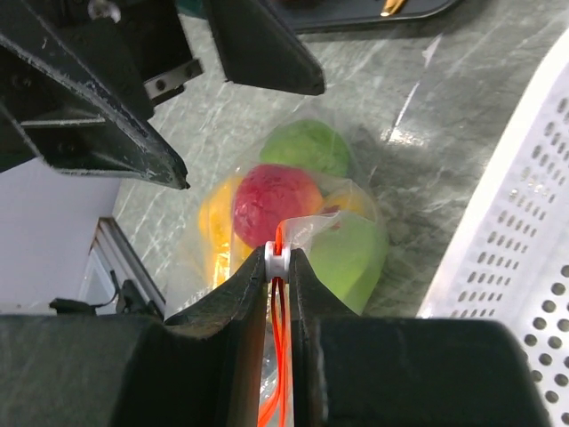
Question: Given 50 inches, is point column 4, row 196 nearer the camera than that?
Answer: yes

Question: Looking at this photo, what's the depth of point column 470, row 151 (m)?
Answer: 0.253

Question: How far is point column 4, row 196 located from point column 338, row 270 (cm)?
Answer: 65.5

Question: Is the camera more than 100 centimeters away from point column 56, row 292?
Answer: no

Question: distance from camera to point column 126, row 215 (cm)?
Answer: 65.5

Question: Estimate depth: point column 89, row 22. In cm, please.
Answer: 15.5

